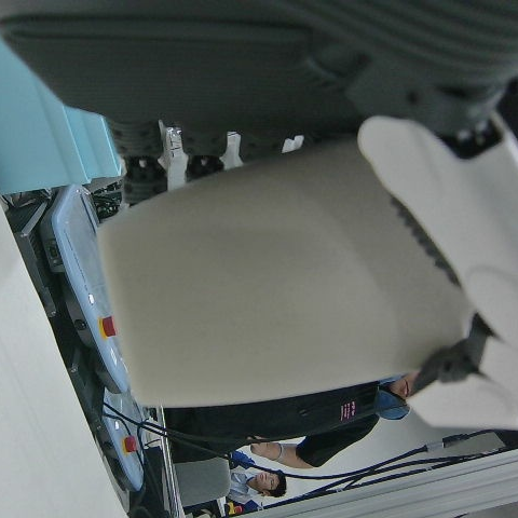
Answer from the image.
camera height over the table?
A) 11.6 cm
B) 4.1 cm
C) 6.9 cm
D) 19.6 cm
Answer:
D
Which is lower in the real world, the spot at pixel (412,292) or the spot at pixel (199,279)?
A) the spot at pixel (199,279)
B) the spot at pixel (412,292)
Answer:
A
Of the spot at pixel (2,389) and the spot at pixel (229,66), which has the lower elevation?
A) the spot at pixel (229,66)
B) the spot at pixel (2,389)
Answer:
B
